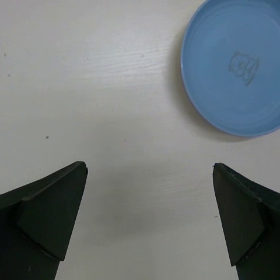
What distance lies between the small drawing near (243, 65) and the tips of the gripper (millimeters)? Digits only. 254
